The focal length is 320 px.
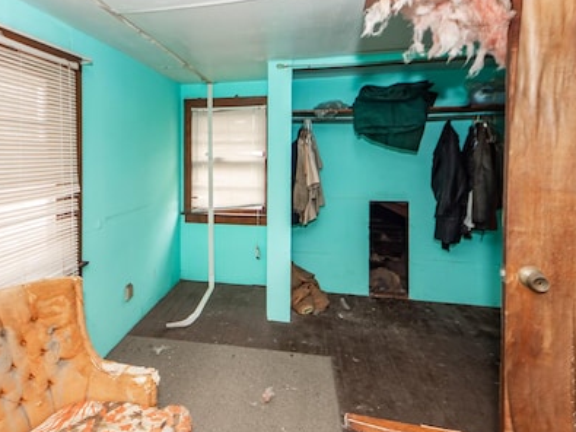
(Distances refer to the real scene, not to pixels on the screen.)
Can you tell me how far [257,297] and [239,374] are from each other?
1249 mm

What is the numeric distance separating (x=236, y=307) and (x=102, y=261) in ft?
4.75

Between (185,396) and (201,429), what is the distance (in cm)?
27

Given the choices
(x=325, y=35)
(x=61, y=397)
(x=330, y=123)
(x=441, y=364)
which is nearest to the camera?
(x=61, y=397)

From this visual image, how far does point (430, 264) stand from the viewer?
3.63 m

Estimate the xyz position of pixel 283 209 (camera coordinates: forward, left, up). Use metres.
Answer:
(2.89, 0.09, 0.08)

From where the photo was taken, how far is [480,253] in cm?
359

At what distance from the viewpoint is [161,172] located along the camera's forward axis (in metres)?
3.07

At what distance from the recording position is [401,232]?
11.7ft

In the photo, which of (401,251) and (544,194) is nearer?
(544,194)

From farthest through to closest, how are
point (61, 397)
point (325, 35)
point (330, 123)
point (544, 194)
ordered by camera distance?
point (330, 123) → point (325, 35) → point (61, 397) → point (544, 194)

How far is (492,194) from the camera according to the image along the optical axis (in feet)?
10.1

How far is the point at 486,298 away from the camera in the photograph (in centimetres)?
364

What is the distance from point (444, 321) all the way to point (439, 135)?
1734 millimetres

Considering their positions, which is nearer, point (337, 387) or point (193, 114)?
point (337, 387)

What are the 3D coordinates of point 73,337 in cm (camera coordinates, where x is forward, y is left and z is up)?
(133, 98, -55)

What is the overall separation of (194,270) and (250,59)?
95.7 inches

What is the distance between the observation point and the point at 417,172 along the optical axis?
3504 mm

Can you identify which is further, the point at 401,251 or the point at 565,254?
the point at 401,251

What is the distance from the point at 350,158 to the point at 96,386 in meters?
2.92

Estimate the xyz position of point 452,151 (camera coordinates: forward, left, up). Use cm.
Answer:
(311, -137, 60)

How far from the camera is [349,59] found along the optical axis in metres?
2.71

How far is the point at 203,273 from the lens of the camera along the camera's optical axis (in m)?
3.75
